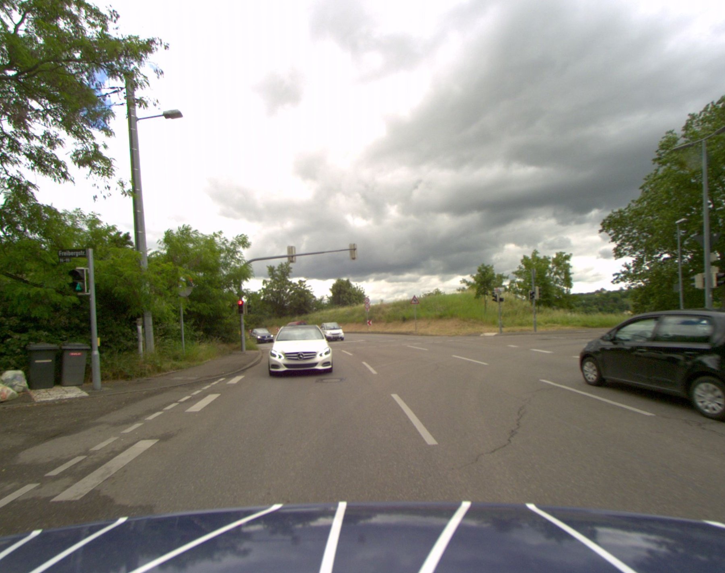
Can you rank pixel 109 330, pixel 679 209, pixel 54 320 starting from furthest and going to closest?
pixel 679 209 > pixel 109 330 > pixel 54 320

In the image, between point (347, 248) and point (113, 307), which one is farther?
point (347, 248)

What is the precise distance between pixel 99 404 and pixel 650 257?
4294 centimetres

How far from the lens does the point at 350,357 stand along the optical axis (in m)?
15.0

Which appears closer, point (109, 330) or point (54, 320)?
point (54, 320)

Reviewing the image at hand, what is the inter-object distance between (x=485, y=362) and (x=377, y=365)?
136 inches

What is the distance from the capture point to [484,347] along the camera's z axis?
17046mm

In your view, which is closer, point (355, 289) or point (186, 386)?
point (186, 386)

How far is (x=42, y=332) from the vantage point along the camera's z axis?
8.95 metres

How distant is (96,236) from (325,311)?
4242 cm

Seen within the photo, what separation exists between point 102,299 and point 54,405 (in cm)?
469

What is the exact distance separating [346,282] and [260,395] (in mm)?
60590

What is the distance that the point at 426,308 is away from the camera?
37044 millimetres

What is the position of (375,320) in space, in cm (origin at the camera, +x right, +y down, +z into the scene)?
(138, 415, 4306)

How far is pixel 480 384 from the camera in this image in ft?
26.9

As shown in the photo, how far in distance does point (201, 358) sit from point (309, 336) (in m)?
4.73

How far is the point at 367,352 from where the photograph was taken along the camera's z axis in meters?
16.8

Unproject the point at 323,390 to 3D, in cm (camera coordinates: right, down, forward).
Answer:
(-94, 247, 839)

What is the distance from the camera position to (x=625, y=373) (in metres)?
6.38

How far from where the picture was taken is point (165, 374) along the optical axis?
36.7 feet

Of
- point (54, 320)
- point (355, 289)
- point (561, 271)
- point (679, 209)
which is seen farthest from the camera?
point (355, 289)

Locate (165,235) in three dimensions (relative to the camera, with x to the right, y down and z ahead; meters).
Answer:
(-9.28, -2.36, 16.91)

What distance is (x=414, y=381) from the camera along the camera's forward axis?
8850mm
